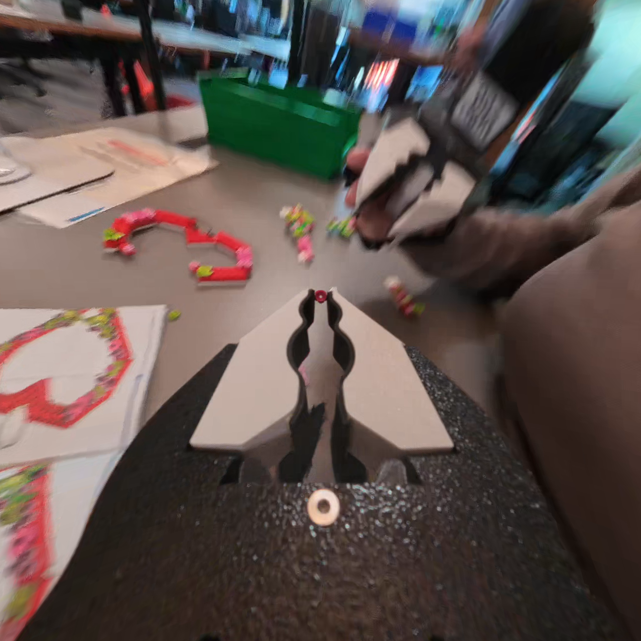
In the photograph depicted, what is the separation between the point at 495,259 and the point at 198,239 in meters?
0.35

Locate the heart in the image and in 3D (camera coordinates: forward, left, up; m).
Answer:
(69, 364), at (0.190, 0.177, -0.031)

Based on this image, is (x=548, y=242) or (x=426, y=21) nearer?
(x=548, y=242)

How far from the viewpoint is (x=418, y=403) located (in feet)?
0.24

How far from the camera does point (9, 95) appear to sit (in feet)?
7.94

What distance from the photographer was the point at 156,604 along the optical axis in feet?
0.13

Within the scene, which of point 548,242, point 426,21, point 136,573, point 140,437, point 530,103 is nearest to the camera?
point 136,573

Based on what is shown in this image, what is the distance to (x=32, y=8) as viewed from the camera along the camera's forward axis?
1264 mm

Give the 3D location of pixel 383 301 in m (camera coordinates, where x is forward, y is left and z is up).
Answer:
(0.326, -0.077, 0.023)

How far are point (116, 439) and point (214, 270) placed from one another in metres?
0.17

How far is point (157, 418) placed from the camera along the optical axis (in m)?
0.07

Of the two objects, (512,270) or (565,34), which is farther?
(512,270)

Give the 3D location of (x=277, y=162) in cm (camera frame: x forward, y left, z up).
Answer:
(55.3, 8.8, 32.5)

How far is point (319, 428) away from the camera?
203 millimetres

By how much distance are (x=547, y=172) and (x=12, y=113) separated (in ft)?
13.23

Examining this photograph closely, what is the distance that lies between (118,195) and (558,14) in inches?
17.73

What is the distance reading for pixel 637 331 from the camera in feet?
0.54

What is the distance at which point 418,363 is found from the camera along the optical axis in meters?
0.09

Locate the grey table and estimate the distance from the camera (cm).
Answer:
[242,194], 43.3 cm

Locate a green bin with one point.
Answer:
[277,124]
